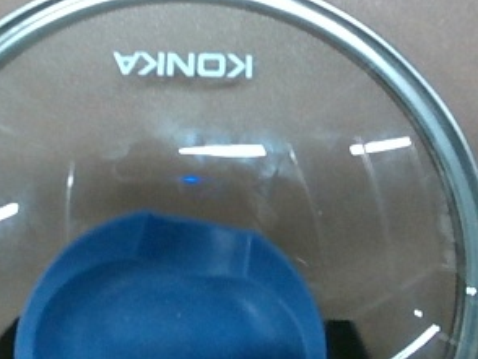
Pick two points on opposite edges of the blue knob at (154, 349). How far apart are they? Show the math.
Actual size ≈ 6.0 cm
Opposite edges: (17, 345), (325, 356)
Apparent size = √((325 − 17)² + (356 − 345)²) = 308 px
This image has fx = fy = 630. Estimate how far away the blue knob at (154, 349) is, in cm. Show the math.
Depth = focal length × actual size / apparent size = 630 × 6.0 / 308 = 12.3 cm
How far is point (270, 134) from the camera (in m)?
0.17
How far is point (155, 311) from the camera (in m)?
0.12
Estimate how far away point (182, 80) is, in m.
0.17
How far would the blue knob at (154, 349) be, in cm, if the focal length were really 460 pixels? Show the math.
Depth = focal length × actual size / apparent size = 460 × 6.0 / 308 = 9.0 cm
